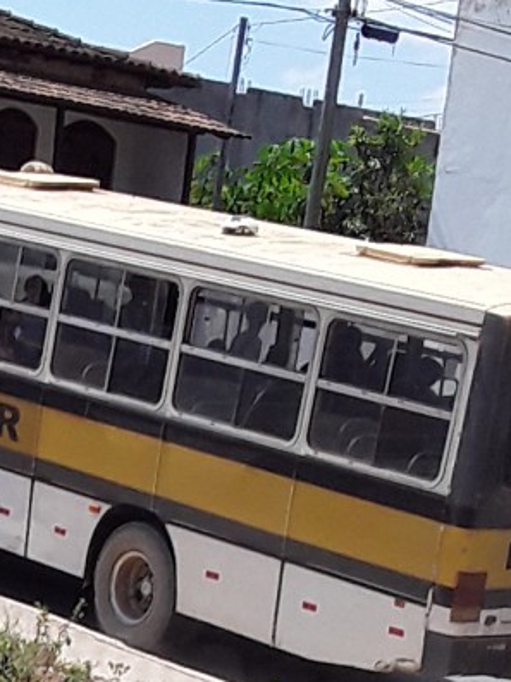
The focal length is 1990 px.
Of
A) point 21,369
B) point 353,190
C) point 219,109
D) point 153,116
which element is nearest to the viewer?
point 21,369

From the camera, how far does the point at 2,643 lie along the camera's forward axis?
1076cm

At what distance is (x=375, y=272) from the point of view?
40.2 feet

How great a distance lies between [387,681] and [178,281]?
319 centimetres

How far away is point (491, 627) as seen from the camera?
11292mm

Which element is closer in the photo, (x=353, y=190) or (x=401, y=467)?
(x=401, y=467)

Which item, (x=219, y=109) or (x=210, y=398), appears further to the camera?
(x=219, y=109)

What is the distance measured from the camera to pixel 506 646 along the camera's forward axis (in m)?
11.4

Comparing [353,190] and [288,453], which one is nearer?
[288,453]

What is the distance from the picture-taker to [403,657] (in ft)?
37.2

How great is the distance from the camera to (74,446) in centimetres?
1361

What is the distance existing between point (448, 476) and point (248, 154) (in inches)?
1534

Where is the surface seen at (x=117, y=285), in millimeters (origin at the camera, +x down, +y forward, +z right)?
(-379, 13479, -933)

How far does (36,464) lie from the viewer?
45.6ft

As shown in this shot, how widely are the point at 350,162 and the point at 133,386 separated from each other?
26535mm

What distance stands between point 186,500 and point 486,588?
2353 millimetres

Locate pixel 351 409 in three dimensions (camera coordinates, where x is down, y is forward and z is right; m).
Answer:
(0.41, 11.93, 0.58)

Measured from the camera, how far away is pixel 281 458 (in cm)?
1220

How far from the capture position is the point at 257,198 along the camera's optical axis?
3939 cm

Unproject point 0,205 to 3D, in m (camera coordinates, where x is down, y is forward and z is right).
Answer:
(-0.98, 14.39, -1.85)

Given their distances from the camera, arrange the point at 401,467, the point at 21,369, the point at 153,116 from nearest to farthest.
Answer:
the point at 401,467 → the point at 21,369 → the point at 153,116

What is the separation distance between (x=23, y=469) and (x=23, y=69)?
63.9 feet

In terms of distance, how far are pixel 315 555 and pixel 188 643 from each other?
2.17m
